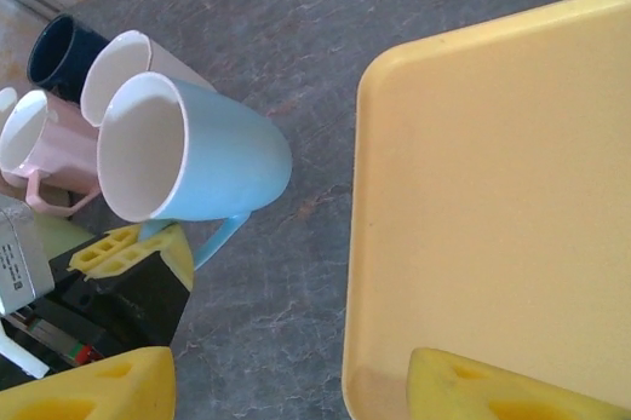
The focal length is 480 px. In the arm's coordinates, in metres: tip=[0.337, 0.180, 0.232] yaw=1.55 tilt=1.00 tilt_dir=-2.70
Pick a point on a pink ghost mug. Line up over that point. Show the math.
Pink ghost mug: pixel (47, 144)
Where the gripper would land: (515, 383)
Offset right in the image ~ -0.333 m
Offset up in the image ~ 0.200 m
Image right, in the arm's axes = (cos(yaw), sin(yaw)) = (cos(1.55), sin(1.55)) = (0.021, 1.000)
Image up, in the arm's axes = (-sin(yaw), cos(yaw)) = (-1.000, 0.021)
Move = offset right * image right + offset up * image up = -0.333 * (0.021, 1.000) + 0.200 * (-1.000, 0.021) = (-0.207, -0.329) m
Goal = tip + move = (0.337, 0.180) + (-0.207, -0.329) = (0.130, -0.149) m
Distance to move = sqrt((-0.207)**2 + (-0.329)**2) = 0.389 m
Lined up already (within 0.02 m)? 0.389 >= 0.02, so no
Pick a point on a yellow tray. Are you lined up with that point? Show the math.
Yellow tray: pixel (512, 235)
Where the gripper would land: (515, 383)
Offset right in the image ~ 0.012 m
Offset up in the image ~ 0.080 m
Image right, in the arm's axes = (cos(yaw), sin(yaw)) = (cos(1.55), sin(1.55)) = (0.021, 1.000)
Image up, in the arm's axes = (-sin(yaw), cos(yaw)) = (-1.000, 0.021)
Move = offset right * image right + offset up * image up = 0.012 * (0.021, 1.000) + 0.080 * (-1.000, 0.021) = (-0.080, 0.014) m
Goal = tip + move = (0.337, 0.180) + (-0.080, 0.014) = (0.257, 0.194) m
Distance to move = sqrt((-0.080)**2 + 0.014**2) = 0.081 m
Lined up (within 0.02 m)? 0.081 >= 0.02, so no
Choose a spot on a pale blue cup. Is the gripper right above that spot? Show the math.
Pale blue cup: pixel (184, 154)
Where the gripper would land: (515, 383)
Offset right in the image ~ -0.106 m
Offset up in the image ~ 0.105 m
Image right, in the arm's axes = (cos(yaw), sin(yaw)) = (cos(1.55), sin(1.55)) = (0.021, 1.000)
Image up, in the arm's axes = (-sin(yaw), cos(yaw)) = (-1.000, 0.021)
Move = offset right * image right + offset up * image up = -0.106 * (0.021, 1.000) + 0.105 * (-1.000, 0.021) = (-0.107, -0.104) m
Goal = tip + move = (0.337, 0.180) + (-0.107, -0.104) = (0.230, 0.076) m
Distance to move = sqrt((-0.107)**2 + (-0.104)**2) = 0.149 m
Lined up (within 0.02 m)? 0.149 >= 0.02, so no
